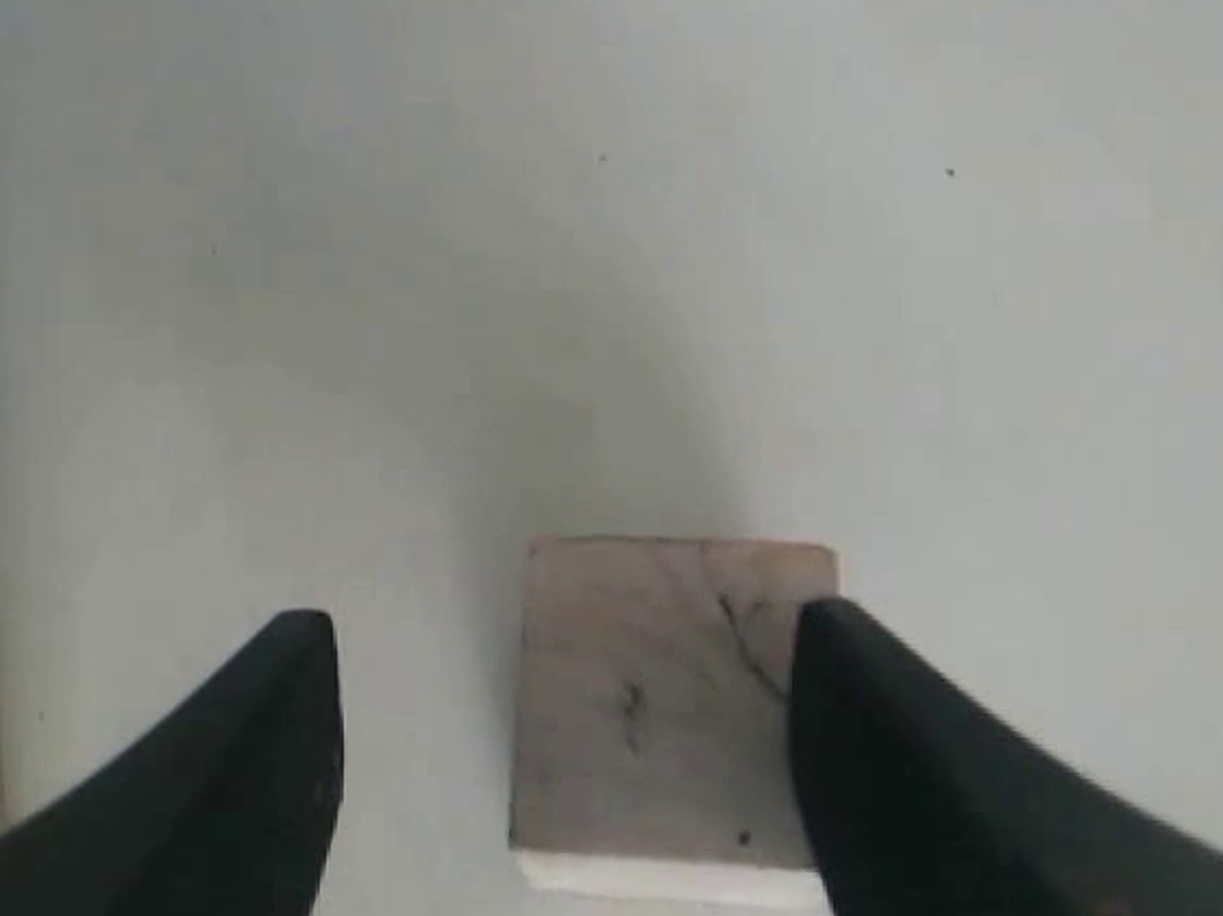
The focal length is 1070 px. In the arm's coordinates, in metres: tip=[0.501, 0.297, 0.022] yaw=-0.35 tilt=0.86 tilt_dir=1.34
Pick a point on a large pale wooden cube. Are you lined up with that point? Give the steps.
Large pale wooden cube: at (651, 764)
Going straight down, the gripper lands at: (580, 718)
Error right in the picture ≈ 0.008 m
Error up in the picture ≈ -0.005 m
Picture right, in the arm's axes = (cos(yaw), sin(yaw)) = (cos(-0.35), sin(-0.35)) = (0.939, -0.343)
Picture up, in the arm's axes = (-sin(yaw), cos(yaw)) = (0.343, 0.939)
Move = error right * picture right + error up * picture up = 0.008 * (0.939, -0.343) + (-0.005) * (0.343, 0.939) = (0.006, -0.007) m
Target = tip + move = (0.501, 0.297) + (0.006, -0.007) = (0.507, 0.290) m
Length of the move = sqrt(0.006^2 + (-0.007)^2) = 0.009 m
Lined up (within 0.02 m)? 0.009 < 0.02, so yes
